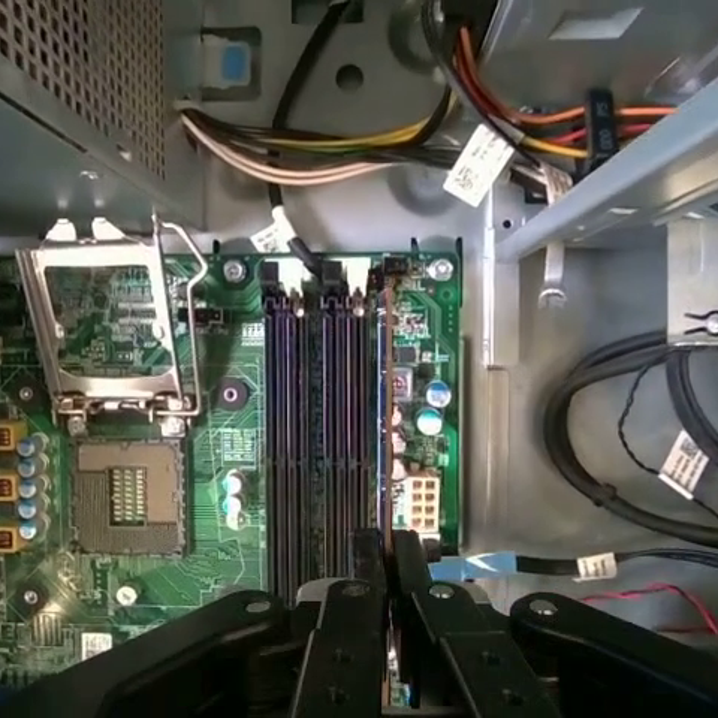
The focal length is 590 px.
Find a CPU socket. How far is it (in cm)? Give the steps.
Pixel: (127, 485)
Edges: (72, 498), (181, 498)
Size in the image = 181 - 72 = 109 px
True size: about 4.0 cm
Distance from the camera = focal length * true size / size in the image = 590 * 4.0 / 109 = 21.7 cm
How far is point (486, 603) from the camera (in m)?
0.116
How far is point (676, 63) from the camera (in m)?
0.164
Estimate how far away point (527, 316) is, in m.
0.218
